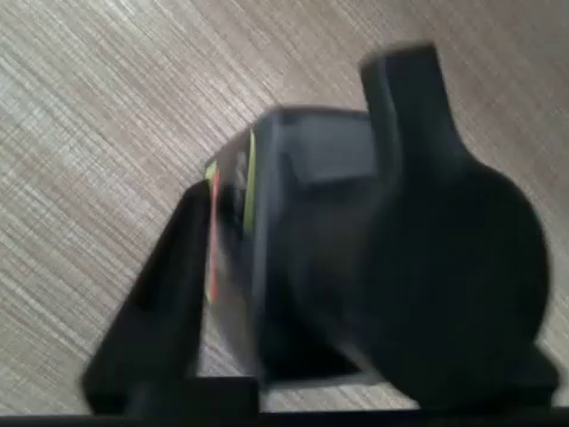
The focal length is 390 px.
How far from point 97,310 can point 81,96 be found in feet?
0.301

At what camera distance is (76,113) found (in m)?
0.157

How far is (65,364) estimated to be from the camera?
16.1cm

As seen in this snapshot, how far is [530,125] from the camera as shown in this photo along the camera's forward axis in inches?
8.62

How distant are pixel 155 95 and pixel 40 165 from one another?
5.6cm

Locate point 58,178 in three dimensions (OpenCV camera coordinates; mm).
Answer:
(-95, -15, 156)

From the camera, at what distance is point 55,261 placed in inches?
6.20

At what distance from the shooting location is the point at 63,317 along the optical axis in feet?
0.524

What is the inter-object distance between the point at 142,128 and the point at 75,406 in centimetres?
12.5

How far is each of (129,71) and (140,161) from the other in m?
0.039

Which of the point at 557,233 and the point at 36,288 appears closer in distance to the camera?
the point at 36,288

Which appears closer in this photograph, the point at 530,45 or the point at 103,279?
the point at 103,279

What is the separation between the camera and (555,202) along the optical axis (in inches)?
8.88

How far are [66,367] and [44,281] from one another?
0.127ft

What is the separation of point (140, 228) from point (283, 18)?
0.116 metres

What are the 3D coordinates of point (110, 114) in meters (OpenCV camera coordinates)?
(-0.074, -0.042, 0.160)

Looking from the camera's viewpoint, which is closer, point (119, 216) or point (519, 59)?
point (119, 216)

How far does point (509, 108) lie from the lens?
8.45 inches

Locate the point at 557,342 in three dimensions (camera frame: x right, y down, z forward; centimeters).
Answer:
(15.4, 7.3, 23.2)

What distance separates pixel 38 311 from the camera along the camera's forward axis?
15.7 centimetres

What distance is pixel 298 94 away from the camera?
0.599 ft
